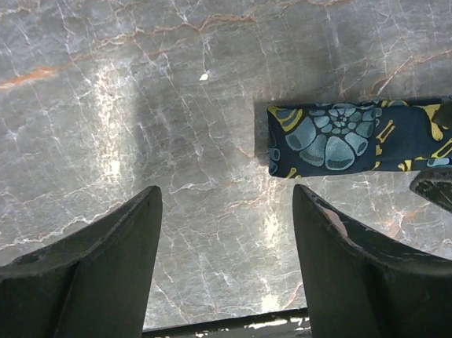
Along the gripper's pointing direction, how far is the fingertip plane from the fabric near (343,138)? Approximately 3.6 centimetres
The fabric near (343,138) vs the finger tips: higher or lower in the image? Higher
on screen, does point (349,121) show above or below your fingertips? Above
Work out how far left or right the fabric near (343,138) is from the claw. Right 6.1 centimetres
